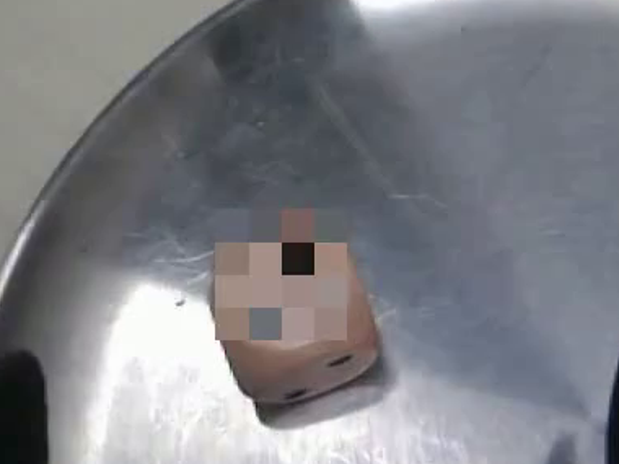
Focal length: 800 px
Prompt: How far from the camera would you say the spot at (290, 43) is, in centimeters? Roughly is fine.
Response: 21 cm

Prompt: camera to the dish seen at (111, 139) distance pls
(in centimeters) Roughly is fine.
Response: 20 cm

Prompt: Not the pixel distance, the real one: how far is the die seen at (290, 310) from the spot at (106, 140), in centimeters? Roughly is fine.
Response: 7 cm

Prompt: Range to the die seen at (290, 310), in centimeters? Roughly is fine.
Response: 16 cm

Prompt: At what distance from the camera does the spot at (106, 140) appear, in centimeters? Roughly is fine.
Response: 20 cm

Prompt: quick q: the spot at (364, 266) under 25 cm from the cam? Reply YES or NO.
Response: YES

